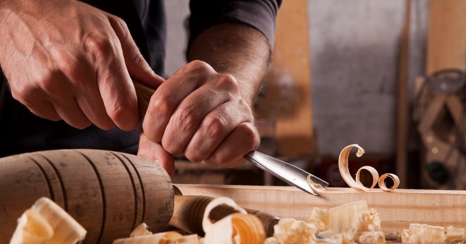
The curled wood shaving at <367, 168> lies at roughly 0.57 m from the camera.
The distance of pixel <86, 160> from the chisel wooden handle at <143, 96> is about 0.13 m.
The depth at the chisel wooden handle at <143, 96> is 0.60 m.
From the lens, pixel <201, 87> is about 0.60 m away.
In camera coordinates, pixel <169, 87> has a depth of 0.58 m.
